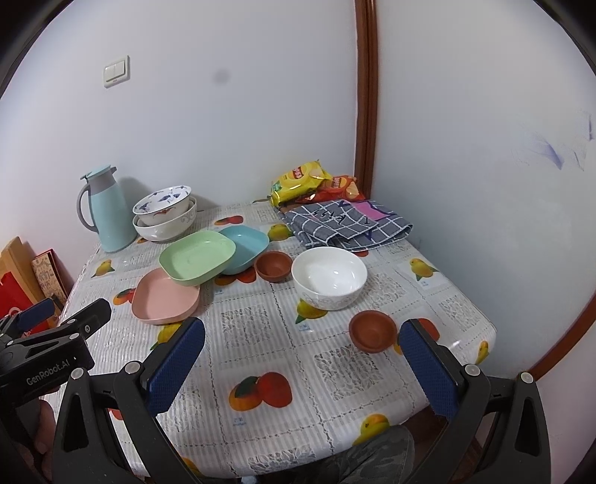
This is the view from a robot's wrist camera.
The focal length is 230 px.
Estimate the distance from the camera to the spot at (358, 276). I need it in cm. A rough figure will do. Digits only.
38

Tell me the distance from the viewpoint to the spot at (211, 321). I need it in cm. A rough figure will do. Digits only.
35

the depth at the spot at (384, 386), in cm? A rough figure will do. Digits only.
26

What depth does the camera see the spot at (220, 434) at, in cm? A rough figure will do. Digits only.
20

What's the depth of the spot at (341, 151) in this frame, in cm? A rough figure will do. Digits only.
77

For this image, is the spot at (305, 211) less than 100 cm away from the camera? Answer yes or no.
Yes

How far away does the spot at (152, 102) sit from the point where this was shot, in cm? A rough figure will do. Digits only.
45

Please compute the straight-line distance between the spot at (220, 434) and the spot at (152, 102). I need it in cm. A rough figure will do. Digits only.
79

